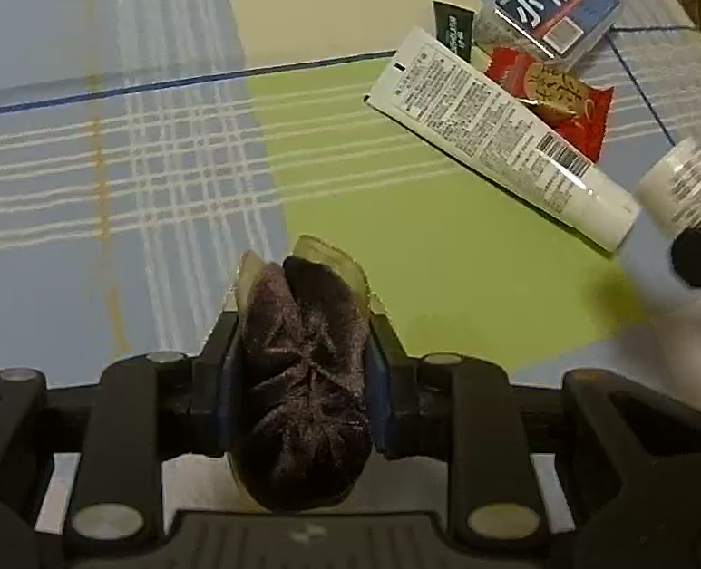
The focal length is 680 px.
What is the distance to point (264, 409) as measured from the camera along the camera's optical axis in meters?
0.127

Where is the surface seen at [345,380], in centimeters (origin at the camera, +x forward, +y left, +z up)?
(13.0, 0.1, -1.8)

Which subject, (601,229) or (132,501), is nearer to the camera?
(132,501)

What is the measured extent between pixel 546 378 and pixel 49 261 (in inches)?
8.45

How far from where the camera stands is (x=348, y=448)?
0.422 ft

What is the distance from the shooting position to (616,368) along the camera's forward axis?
0.949ft

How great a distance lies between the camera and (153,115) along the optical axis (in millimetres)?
304

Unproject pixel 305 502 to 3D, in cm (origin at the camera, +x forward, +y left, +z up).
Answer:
(12.9, 0.8, -4.3)

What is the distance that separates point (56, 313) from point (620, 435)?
0.232 metres

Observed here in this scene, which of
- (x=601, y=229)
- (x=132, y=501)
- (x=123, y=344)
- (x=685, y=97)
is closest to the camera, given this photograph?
(x=132, y=501)

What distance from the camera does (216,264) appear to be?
27.8cm

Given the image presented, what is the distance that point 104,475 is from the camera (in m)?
0.071

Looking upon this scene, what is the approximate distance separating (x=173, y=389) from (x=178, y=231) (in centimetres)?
18.6

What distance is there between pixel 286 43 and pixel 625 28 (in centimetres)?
23.1

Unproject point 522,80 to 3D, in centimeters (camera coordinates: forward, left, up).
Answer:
(32.9, -9.0, 10.2)

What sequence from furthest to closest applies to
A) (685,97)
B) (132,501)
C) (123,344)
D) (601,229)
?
(685,97) → (601,229) → (123,344) → (132,501)

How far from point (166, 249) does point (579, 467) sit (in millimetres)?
221

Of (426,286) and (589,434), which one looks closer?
(589,434)

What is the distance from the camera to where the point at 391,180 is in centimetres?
31.1

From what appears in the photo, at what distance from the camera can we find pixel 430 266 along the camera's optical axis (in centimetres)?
29.5

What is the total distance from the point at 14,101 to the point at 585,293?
0.945ft

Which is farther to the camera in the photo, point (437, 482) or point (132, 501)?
point (437, 482)

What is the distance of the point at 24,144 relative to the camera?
0.284 metres
